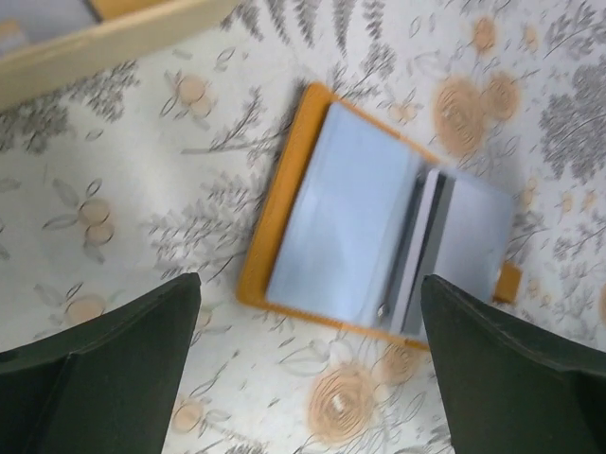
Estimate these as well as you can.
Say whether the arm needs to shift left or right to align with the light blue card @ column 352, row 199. right
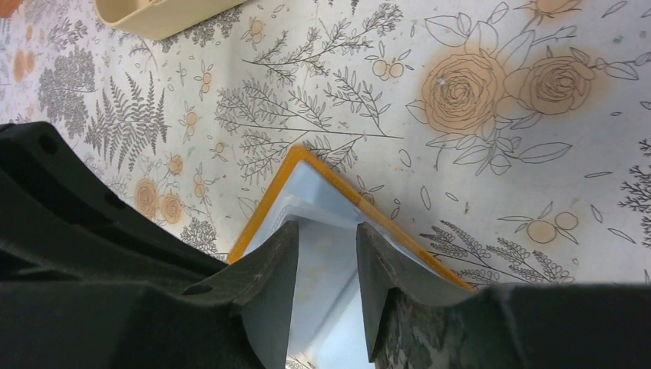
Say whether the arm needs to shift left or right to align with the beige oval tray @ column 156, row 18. left
